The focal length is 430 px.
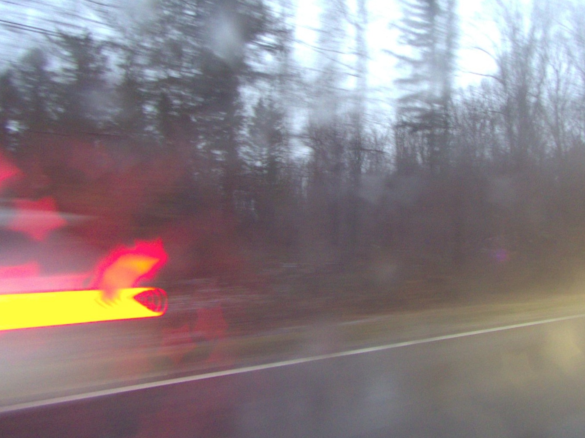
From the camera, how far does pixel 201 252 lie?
2.75 metres

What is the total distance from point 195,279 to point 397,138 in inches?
954

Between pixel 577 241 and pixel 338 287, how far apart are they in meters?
11.5

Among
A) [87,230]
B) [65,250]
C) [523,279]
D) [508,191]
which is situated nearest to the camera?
[65,250]

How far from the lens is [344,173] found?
52.3 feet

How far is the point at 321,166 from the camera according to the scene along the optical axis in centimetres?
1338

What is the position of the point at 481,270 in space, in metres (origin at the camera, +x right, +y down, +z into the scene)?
(6.53, 1.69, 14.16)

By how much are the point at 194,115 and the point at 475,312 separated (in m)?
7.33

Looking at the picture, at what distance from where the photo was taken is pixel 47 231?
2.39 meters

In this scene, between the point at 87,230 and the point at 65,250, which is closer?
the point at 65,250

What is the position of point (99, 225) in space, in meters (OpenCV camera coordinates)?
(-1.10, 0.03, 2.58)

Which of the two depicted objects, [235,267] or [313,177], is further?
[313,177]

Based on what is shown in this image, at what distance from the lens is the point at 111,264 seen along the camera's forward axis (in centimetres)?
247

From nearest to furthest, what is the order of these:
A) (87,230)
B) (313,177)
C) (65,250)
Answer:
(65,250), (87,230), (313,177)

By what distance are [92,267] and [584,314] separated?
863 cm

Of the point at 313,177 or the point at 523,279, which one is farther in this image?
the point at 523,279

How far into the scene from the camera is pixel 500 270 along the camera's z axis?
47.4 ft

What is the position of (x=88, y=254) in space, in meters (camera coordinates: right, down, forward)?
(-1.12, 0.19, 2.47)

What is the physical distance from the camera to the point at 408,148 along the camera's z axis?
24.8 metres

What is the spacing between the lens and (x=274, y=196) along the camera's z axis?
19.3 metres

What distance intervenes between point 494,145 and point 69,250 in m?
21.4

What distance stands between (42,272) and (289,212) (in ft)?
67.5

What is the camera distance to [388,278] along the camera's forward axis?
43.5 ft
